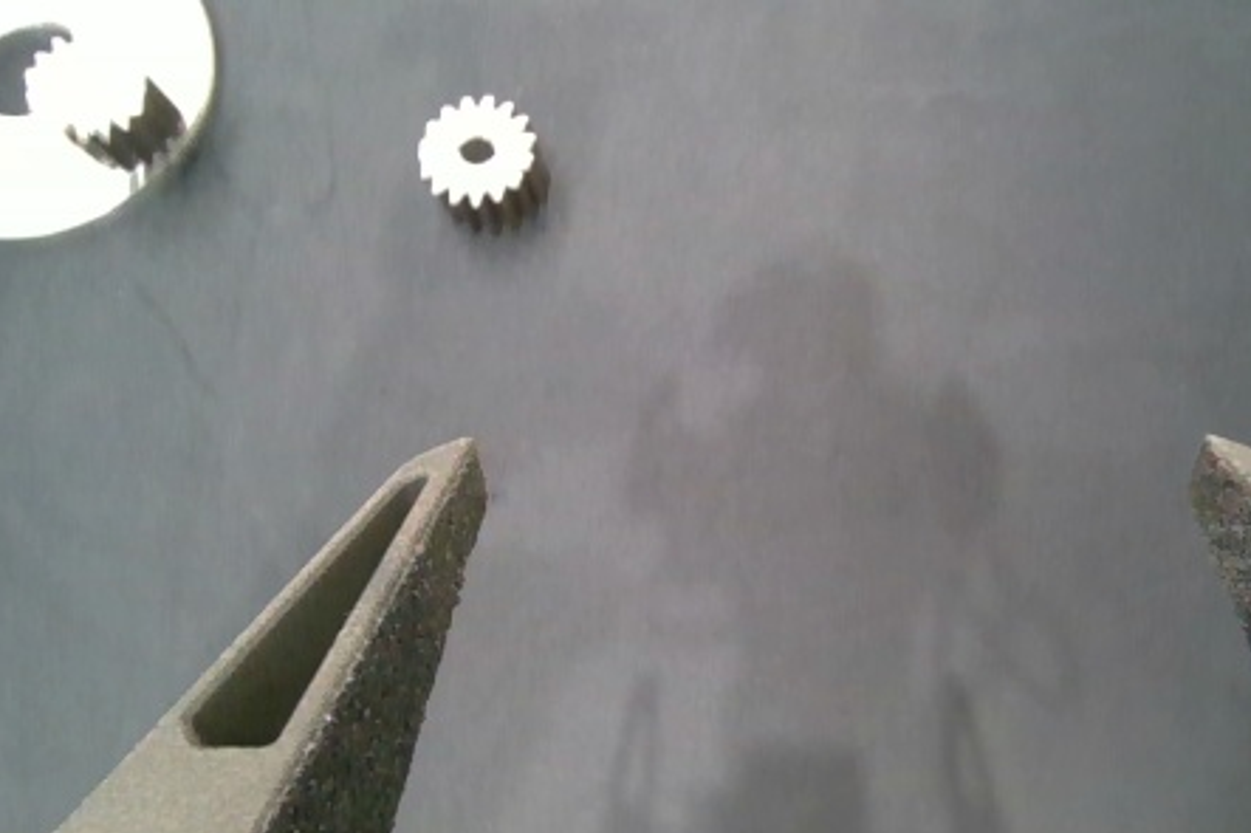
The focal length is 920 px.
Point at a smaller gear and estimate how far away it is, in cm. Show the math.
Position in the image: (487, 173)
Opposite edges: (460, 103), (501, 226)
Size in pixels = √((501 − 460)² + (226 − 103)²) = 130 px
Physical size ≈ 4.6 cm
Depth = focal length × physical size / size in pixels = 920 × 4.6 / 130 = 32.6 cm
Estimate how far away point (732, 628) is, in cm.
32.2
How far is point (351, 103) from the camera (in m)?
0.37
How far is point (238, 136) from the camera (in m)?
0.36
